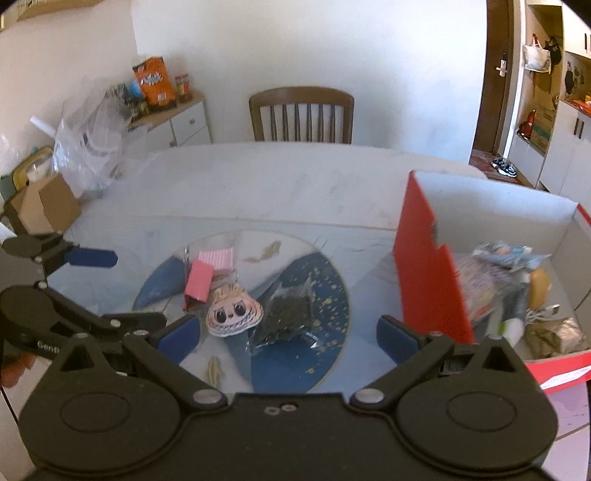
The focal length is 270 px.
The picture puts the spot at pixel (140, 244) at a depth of 374 millimeters.
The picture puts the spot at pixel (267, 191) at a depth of 446 millimeters.
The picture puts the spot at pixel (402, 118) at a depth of 1045 millimeters.
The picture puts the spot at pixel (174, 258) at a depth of 344 millimeters.
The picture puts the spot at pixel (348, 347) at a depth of 240 millimeters.
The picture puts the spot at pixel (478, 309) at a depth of 186 millimeters.
